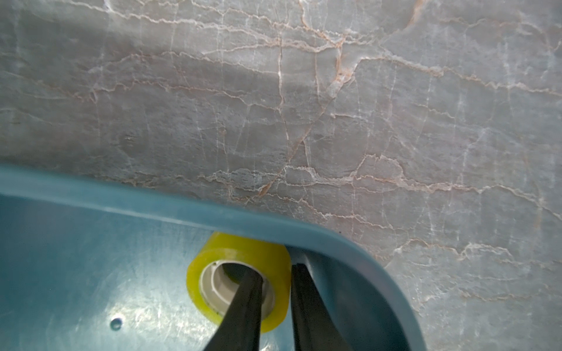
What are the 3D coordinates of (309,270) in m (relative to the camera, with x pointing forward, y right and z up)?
(0.109, 0.018, -0.051)

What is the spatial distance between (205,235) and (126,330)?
6.3cm

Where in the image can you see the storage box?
(212,212)

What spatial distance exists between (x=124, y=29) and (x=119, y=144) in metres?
0.058

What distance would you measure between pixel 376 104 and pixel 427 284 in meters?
0.115

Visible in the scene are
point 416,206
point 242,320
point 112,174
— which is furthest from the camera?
point 416,206

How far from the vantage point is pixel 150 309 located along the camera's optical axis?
0.352 ft

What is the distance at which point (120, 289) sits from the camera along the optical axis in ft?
0.346

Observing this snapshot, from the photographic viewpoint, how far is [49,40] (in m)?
0.103

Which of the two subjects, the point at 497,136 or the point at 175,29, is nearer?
the point at 175,29

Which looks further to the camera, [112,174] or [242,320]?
[112,174]

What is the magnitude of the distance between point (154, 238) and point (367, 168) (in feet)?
0.422

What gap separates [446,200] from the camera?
0.129 meters

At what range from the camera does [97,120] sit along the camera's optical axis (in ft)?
0.347

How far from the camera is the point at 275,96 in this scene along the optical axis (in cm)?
11.6

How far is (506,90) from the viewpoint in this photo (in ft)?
0.434

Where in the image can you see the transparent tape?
(243,251)

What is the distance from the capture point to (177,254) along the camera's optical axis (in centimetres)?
10.8

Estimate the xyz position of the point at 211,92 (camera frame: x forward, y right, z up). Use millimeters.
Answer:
(112, -37, 41)
